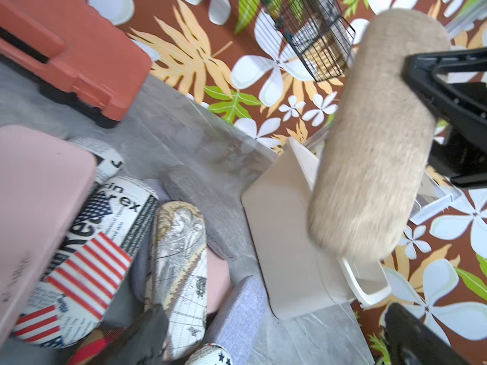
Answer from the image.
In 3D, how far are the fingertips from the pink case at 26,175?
22.0 centimetres
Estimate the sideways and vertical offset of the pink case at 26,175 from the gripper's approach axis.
left 19.5 centimetres and up 2.0 centimetres
